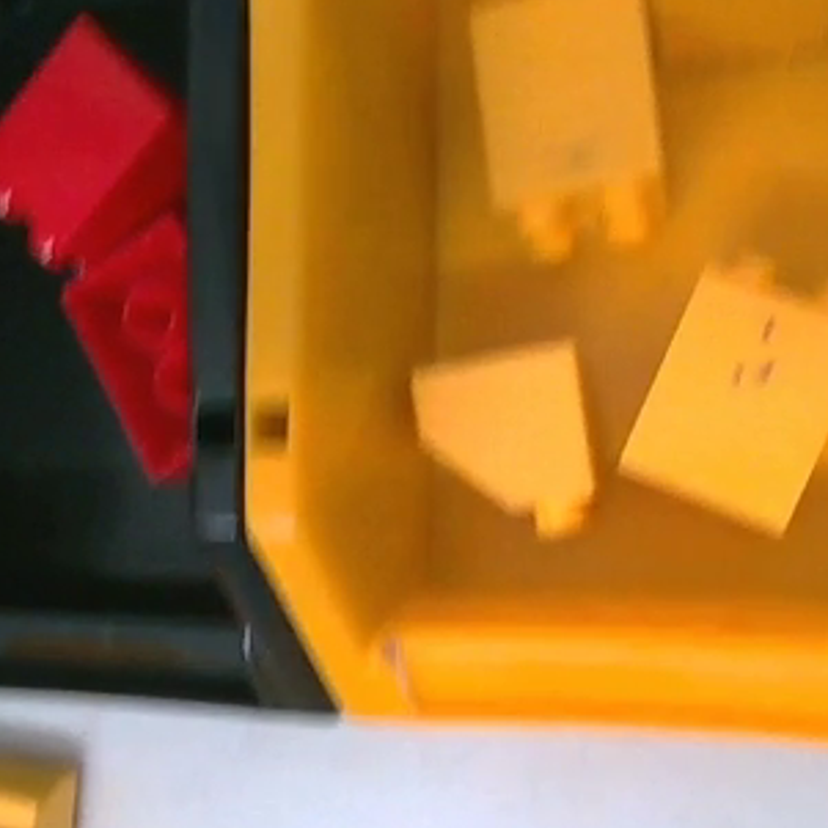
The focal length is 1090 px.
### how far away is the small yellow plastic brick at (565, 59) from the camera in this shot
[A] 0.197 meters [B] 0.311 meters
A

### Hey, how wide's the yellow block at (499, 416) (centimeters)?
2.9 centimeters

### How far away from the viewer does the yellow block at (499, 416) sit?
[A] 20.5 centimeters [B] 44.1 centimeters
A

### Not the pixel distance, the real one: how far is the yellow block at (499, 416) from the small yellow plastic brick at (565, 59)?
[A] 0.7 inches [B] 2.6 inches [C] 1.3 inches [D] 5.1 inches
B

